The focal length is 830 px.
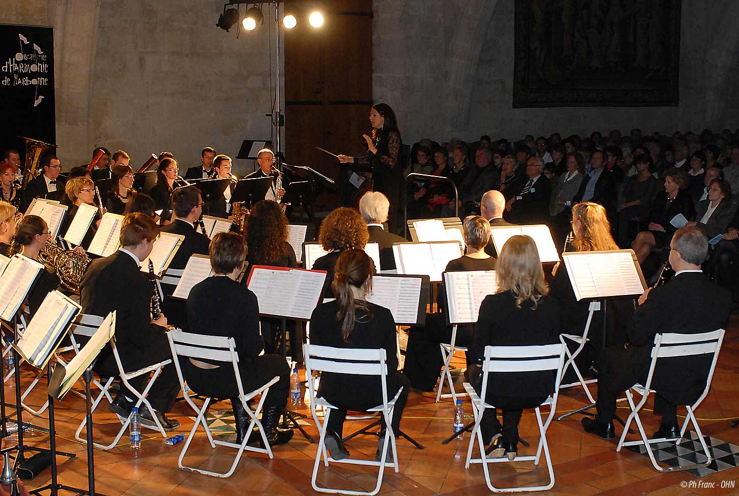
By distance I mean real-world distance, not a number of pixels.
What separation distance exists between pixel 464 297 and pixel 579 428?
3.89 feet

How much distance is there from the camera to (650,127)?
683 inches

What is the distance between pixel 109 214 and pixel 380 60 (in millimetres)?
8556

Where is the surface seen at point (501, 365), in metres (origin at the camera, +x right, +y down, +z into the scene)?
(0.69, 0.61, 4.29)

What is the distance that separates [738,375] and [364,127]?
29.2ft

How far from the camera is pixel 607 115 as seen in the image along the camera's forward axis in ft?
55.6

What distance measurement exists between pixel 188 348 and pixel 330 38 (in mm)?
10296

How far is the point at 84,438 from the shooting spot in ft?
16.9

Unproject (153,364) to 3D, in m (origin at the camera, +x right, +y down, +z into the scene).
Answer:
(-1.31, 0.71, 5.04)

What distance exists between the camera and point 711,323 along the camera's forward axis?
15.2ft

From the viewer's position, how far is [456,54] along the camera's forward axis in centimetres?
1484

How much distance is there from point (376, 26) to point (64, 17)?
5162 millimetres

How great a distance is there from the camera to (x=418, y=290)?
5.06 metres

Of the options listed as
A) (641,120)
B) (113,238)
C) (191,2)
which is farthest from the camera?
(641,120)

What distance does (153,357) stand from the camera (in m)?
5.07

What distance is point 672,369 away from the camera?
466 centimetres

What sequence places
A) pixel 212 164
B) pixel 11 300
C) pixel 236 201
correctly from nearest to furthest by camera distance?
pixel 11 300 → pixel 236 201 → pixel 212 164

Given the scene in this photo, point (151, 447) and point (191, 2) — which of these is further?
point (191, 2)

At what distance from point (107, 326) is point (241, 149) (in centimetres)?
876

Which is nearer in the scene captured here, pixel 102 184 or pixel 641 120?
pixel 102 184

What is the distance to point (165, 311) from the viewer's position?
6.41m

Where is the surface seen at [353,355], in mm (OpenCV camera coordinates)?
(-80, 553, 4258)

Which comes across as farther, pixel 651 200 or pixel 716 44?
pixel 716 44
